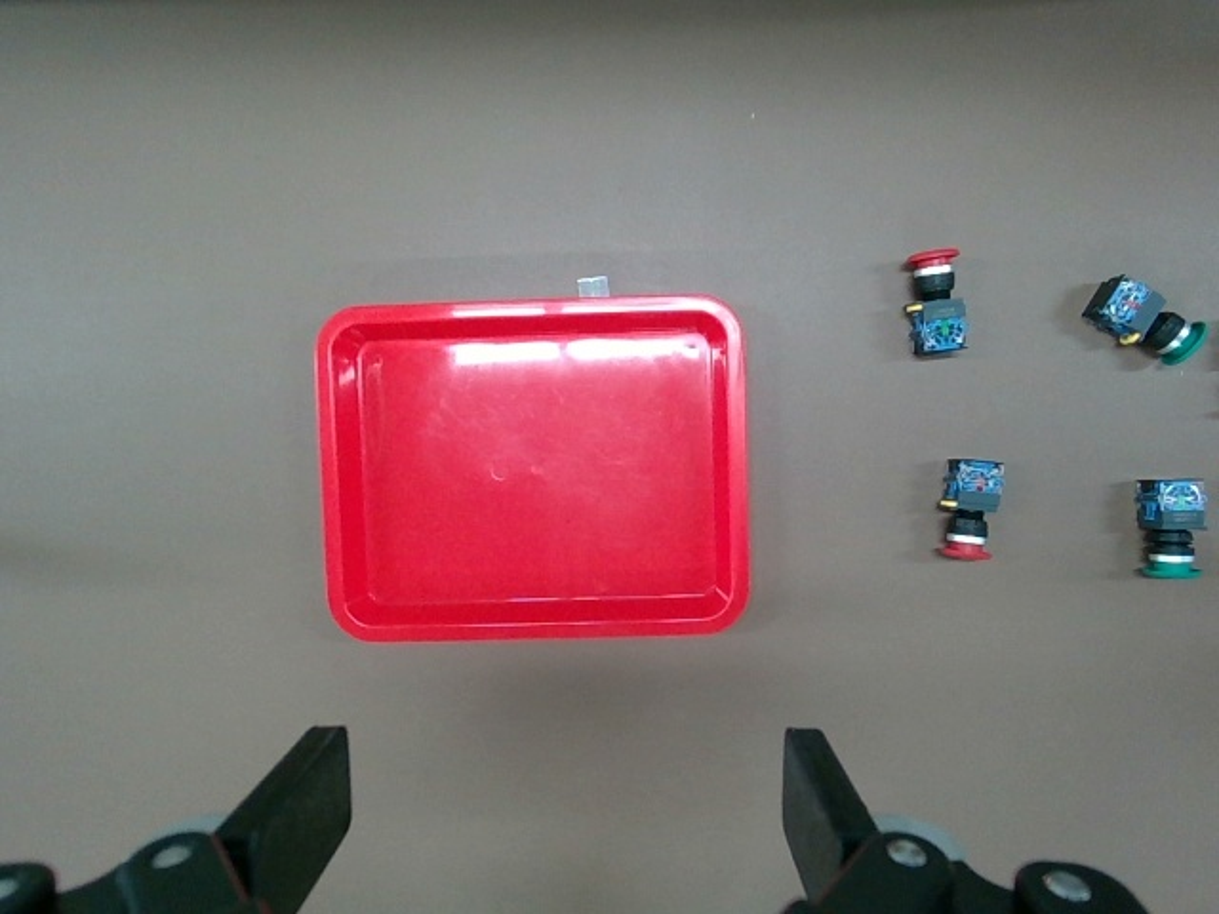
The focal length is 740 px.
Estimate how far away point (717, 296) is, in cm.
59.1
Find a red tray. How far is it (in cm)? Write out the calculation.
Location: (536, 475)
Edge pixels: (323, 475), (746, 463)
Apparent span = √((746 - 323)² + (475 - 463)²) = 423 px
True span ≈ 32.8 cm
Distance = focal length × true span / apparent span = 740 × 32.8 / 423 = 57.4 cm
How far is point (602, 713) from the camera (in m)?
0.611
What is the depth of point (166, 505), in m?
0.607
